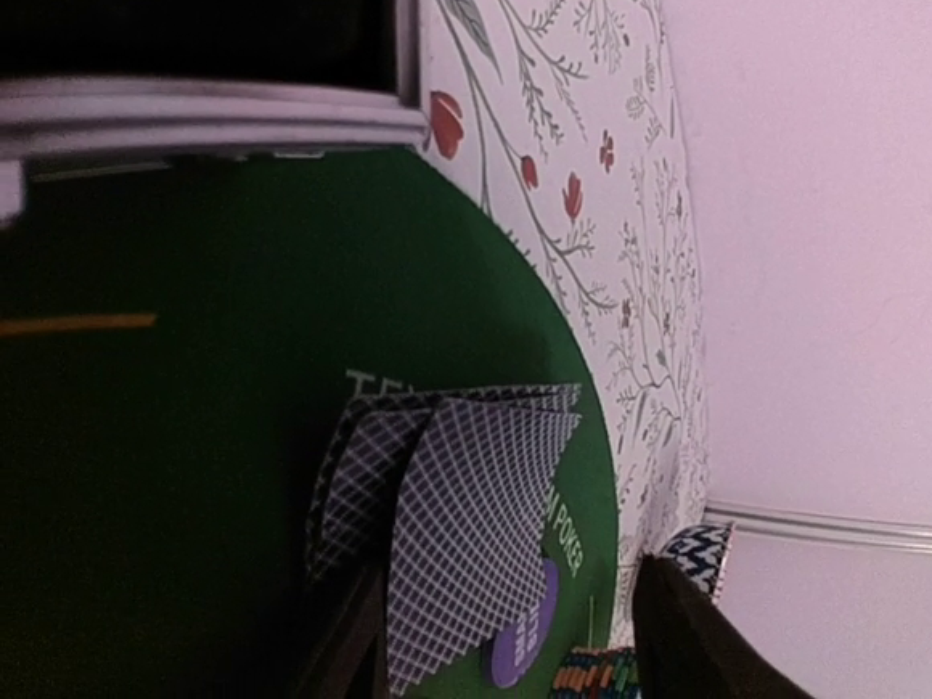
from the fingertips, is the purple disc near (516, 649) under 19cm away yep
